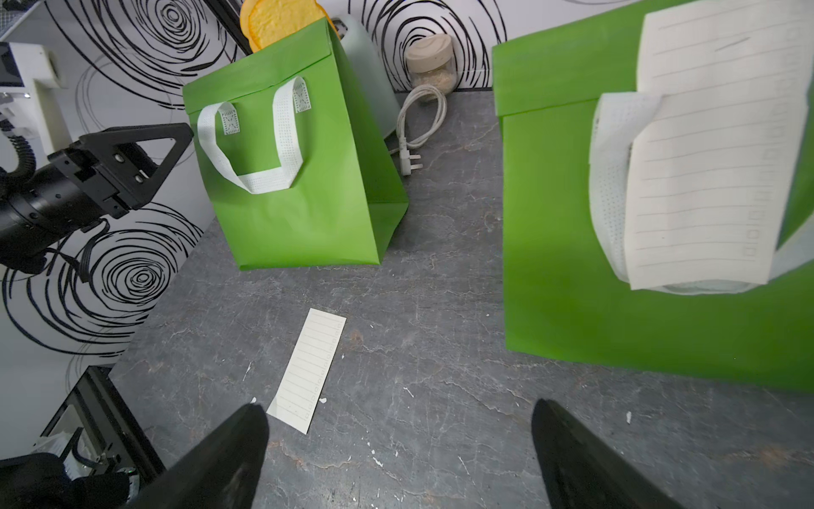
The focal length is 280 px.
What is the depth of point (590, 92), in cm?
15.1
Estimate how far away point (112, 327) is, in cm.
59.7
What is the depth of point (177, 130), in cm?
29.3
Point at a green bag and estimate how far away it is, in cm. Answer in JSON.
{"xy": [329, 221], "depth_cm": 30.3}
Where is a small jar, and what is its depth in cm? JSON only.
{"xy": [427, 55], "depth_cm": 46.4}
